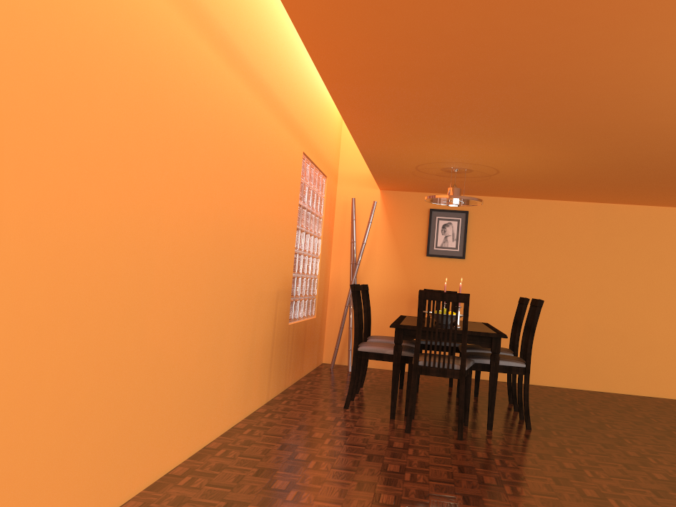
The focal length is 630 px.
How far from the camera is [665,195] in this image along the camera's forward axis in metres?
5.18

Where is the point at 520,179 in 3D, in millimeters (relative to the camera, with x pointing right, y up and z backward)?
(1429, 577, -4991)

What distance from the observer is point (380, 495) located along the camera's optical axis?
96.2 inches

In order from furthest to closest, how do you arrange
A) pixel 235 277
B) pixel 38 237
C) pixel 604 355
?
pixel 604 355
pixel 235 277
pixel 38 237

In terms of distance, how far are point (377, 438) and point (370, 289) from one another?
2.84 meters

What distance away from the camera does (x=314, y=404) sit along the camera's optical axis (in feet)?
13.5

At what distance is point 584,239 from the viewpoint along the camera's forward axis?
5845 mm

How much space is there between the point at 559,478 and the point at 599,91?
5.67 ft

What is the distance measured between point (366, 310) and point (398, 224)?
1.65m

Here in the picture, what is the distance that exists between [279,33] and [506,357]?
2397 mm

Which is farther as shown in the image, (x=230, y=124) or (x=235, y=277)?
(x=235, y=277)

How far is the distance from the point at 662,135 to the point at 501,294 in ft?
9.07

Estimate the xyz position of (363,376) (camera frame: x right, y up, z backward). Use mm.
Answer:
(193, -952, -4897)

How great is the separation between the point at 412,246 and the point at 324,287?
94 centimetres

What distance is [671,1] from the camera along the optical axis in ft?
6.16

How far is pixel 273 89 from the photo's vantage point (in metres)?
3.65

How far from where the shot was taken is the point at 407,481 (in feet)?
8.70

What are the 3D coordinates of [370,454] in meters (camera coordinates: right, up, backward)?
(0.16, -0.96, -3.02)

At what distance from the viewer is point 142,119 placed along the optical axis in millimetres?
2084

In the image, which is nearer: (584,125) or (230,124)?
(230,124)

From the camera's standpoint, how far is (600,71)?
2.49 m

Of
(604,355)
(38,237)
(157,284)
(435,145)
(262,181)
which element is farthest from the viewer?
(604,355)

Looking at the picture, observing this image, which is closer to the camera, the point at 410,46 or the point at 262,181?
the point at 410,46
